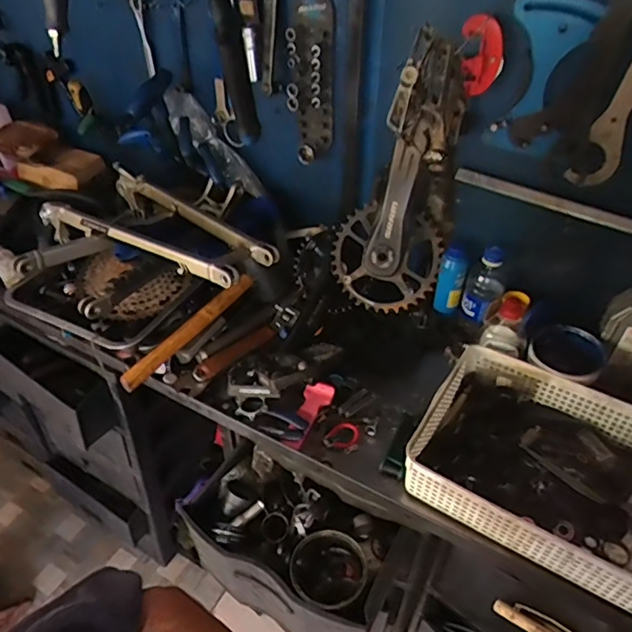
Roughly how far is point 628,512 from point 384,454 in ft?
1.018

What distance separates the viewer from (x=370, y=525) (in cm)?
78.7

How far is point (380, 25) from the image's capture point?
772 mm

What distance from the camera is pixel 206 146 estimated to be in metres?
0.994

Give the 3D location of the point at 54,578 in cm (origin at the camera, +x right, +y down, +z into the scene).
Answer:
(-71.5, 71.7, 145.4)

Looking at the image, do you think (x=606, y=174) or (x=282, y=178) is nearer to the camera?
(x=606, y=174)

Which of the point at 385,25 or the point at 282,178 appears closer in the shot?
the point at 385,25

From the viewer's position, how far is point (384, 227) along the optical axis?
2.073ft

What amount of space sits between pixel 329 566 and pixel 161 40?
3.052 ft

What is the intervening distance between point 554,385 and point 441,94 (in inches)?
17.98

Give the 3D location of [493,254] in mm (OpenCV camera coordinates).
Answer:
(285, -99, 852)

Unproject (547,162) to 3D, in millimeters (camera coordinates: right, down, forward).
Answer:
(328, -217, 753)

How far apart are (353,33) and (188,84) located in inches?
14.20

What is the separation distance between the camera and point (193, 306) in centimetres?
91.1

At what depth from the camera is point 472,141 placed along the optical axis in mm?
787

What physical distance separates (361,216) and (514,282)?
0.373 metres

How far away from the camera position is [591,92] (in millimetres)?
655

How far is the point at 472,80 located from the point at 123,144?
0.730 meters

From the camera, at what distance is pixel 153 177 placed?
114.3cm

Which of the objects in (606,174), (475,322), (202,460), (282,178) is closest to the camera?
(606,174)

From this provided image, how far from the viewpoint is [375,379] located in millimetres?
853

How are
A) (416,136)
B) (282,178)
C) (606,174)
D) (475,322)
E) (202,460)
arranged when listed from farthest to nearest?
(202,460)
(282,178)
(475,322)
(606,174)
(416,136)

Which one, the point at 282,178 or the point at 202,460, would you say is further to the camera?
the point at 202,460
